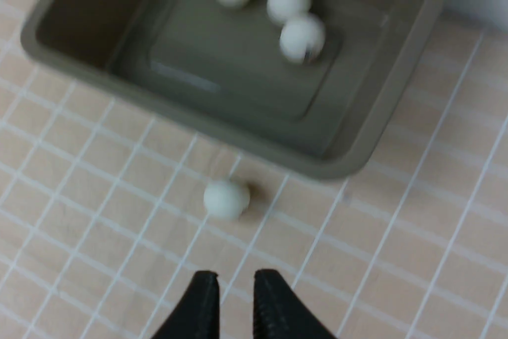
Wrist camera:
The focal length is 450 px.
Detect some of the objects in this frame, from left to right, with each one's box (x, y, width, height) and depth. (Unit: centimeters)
dark gray tray: [22, 0, 421, 179], 43.6 cm
white ball: [203, 179, 47, 40], 36.9 cm
white ball: [280, 14, 45, 50], 40.0 cm

